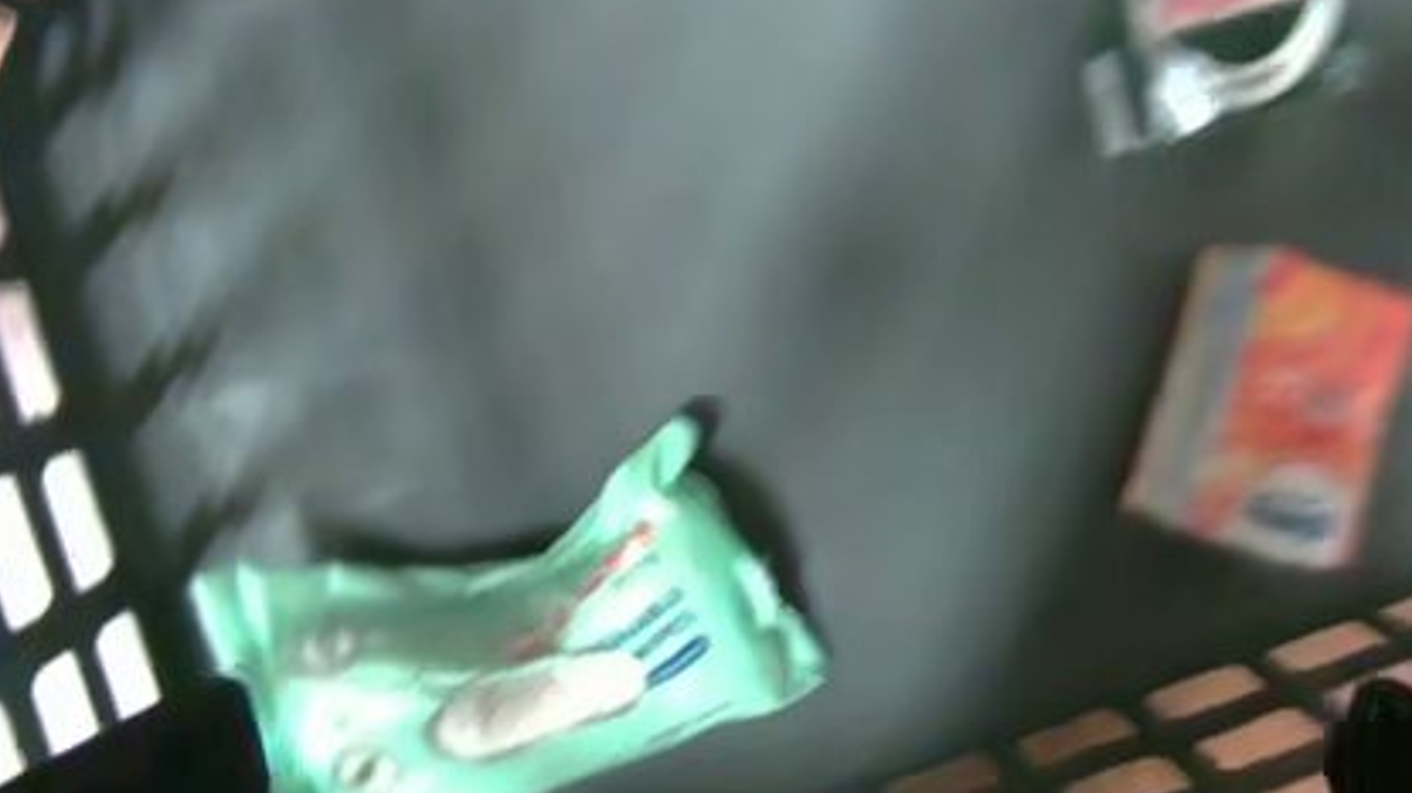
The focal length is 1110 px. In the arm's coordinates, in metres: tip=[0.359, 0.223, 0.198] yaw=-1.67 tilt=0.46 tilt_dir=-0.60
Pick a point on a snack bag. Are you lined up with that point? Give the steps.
Snack bag: pixel (1298, 331)
Spot straight below the gripper: (616, 464)
Offset right in the picture ≈ 0.169 m
Offset up in the picture ≈ 0.031 m
Picture right, in the arm's axes = (cos(yaw), sin(yaw)) = (cos(-1.67), sin(-1.67)) = (-0.099, -0.995)
Picture up, in the arm's axes = (-sin(yaw), cos(yaw)) = (0.995, -0.099)
Move = offset right · picture right + offset up · picture up = 0.169 · (-0.099, -0.995) + 0.031 · (0.995, -0.099) = (0.014, -0.171) m
Goal = tip + move = (0.359, 0.223) + (0.014, -0.171) = (0.373, 0.052) m
Length of the move = √(0.014² + (-0.171)²) = 0.172 m
Lined up (within 0.02 m)? 0.172 ≥ 0.02, so no
